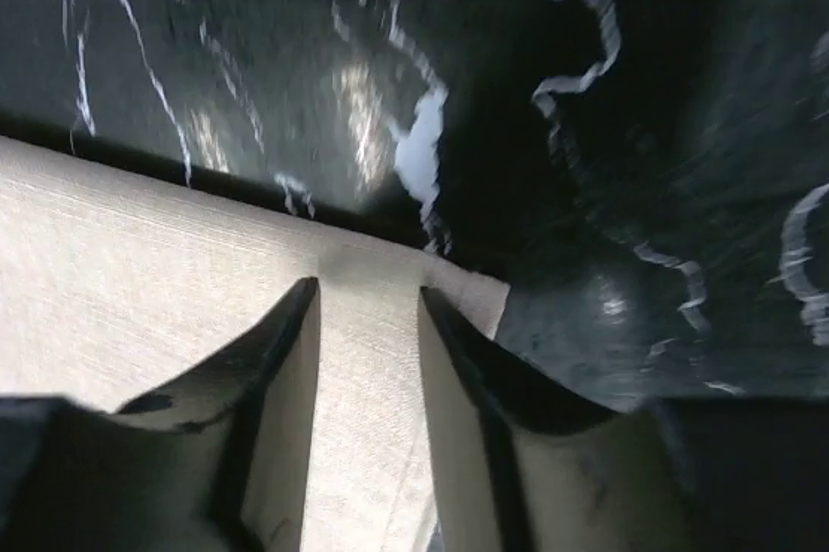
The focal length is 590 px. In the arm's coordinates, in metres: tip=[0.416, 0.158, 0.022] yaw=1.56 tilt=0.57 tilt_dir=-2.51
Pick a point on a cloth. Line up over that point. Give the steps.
Cloth: at (48, 272)
Spot straight below the gripper: (375, 286)
Error right in the picture ≈ -0.119 m
Error up in the picture ≈ -0.016 m, ignoring height (the point only appears above the landing spot because of the viewpoint)
Picture right, in the arm's axes = (cos(yaw), sin(yaw)) = (cos(1.56), sin(1.56)) = (0.011, 1.000)
Picture up, in the arm's axes = (-sin(yaw), cos(yaw)) = (-1.000, 0.011)
Move = error right × picture right + error up × picture up = -0.119 × (0.011, 1.000) + (-0.016) × (-1.000, 0.011) = (0.015, -0.119) m
Goal = tip + move = (0.416, 0.158) + (0.015, -0.119) = (0.431, 0.039) m
Length of the move = √(0.015² + (-0.119)²) = 0.120 m
Already lined up (within 0.02 m)? 0.120 ≥ 0.02, so no
